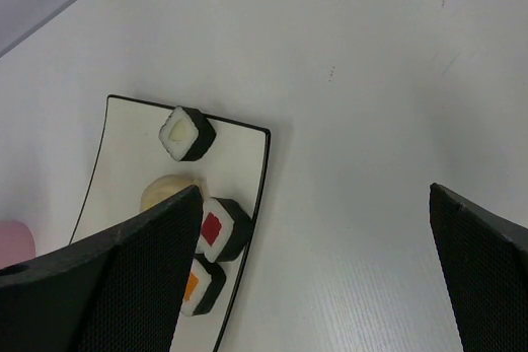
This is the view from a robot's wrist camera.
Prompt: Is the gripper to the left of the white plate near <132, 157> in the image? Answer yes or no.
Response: No

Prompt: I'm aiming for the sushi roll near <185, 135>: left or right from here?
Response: Left

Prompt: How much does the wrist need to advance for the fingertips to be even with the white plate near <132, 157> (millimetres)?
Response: About 174 mm

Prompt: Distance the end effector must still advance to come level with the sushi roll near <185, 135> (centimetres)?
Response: About 15.3 cm

